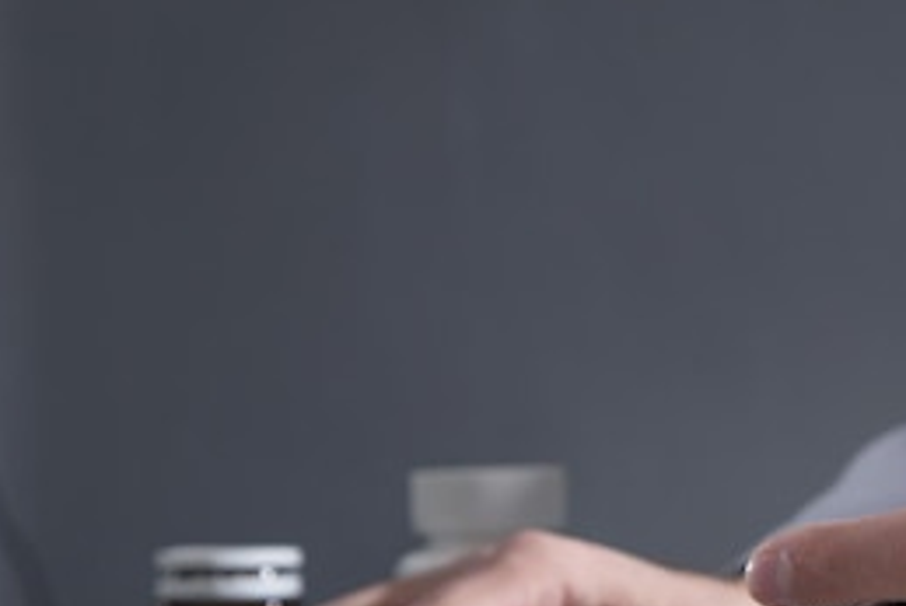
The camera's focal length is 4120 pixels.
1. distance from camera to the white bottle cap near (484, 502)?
The white bottle cap near (484, 502) sits about 1.262 m away.
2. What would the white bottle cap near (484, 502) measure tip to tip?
Around 0.047 m long.
